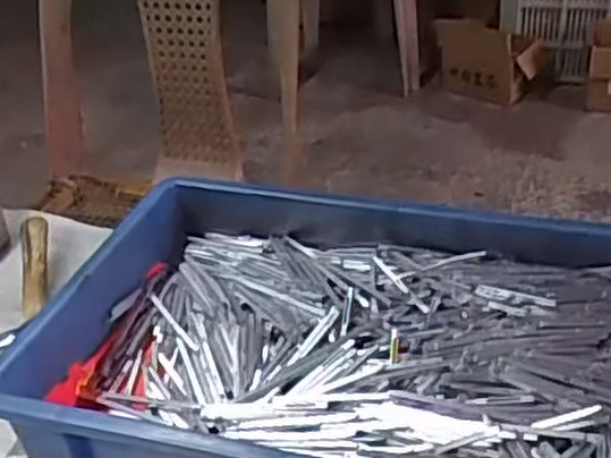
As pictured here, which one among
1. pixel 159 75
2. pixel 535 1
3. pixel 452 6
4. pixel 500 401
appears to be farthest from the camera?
pixel 452 6

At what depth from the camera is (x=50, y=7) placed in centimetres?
108.1

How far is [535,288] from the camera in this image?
599 mm

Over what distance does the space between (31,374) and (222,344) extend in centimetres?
14.2

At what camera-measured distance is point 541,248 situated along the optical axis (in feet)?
2.041

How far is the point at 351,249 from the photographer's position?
2.205ft

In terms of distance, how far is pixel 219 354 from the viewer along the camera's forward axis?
2.020 feet

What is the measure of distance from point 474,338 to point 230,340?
0.186m

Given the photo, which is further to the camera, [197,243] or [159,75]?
[159,75]

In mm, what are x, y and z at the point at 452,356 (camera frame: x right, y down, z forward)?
(100, 86, 554)

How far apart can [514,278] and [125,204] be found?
609 mm

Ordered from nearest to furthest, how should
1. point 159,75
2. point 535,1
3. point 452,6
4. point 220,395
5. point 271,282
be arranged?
point 220,395
point 271,282
point 159,75
point 535,1
point 452,6

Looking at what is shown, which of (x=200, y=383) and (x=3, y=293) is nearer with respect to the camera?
(x=200, y=383)

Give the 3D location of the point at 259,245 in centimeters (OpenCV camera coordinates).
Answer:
(-3.9, 1.4, 69.9)

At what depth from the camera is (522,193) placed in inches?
65.39

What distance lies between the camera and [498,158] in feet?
5.716

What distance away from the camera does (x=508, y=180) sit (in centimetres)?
168.6

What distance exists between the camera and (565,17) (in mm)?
1798

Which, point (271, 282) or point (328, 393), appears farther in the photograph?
point (271, 282)

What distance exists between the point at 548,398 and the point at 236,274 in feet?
0.910

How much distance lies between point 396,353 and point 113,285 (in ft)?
0.759

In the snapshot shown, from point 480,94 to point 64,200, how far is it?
1.117m

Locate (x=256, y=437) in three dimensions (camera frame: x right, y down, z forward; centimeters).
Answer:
(-3.2, 13.6, 53.6)
